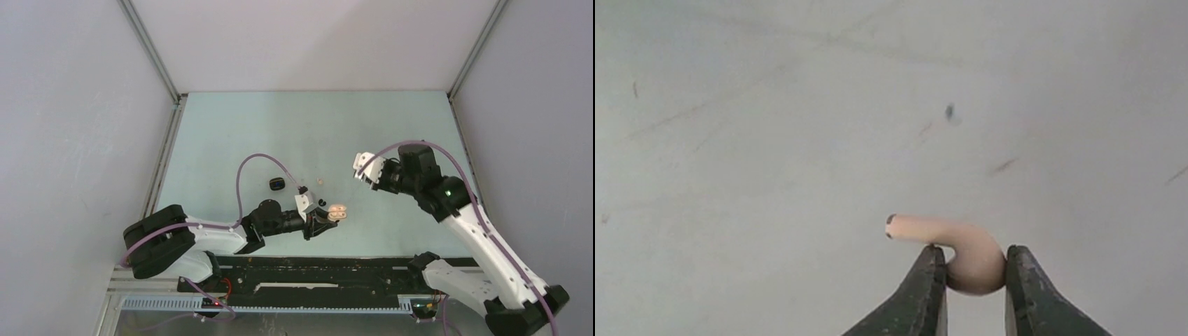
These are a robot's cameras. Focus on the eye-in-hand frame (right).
The point at x=789, y=186 sits 13 in from the camera.
Looking through the camera, the beige earbud at x=957, y=243 is about 5 in away.
The camera's distance to the point at x=1177, y=149 is greater than its distance to the point at x=792, y=128 by 3 in.
In this image, the depth of the point at x=808, y=118 is roughly 13 in.
The point at x=805, y=93 is at a depth of 13 in.
The distance separating the beige earbud at x=957, y=243 and the point at x=850, y=248 is roughly 8 in.
Relative to the camera, the point at x=1038, y=63 sits at a depth of 14 in.
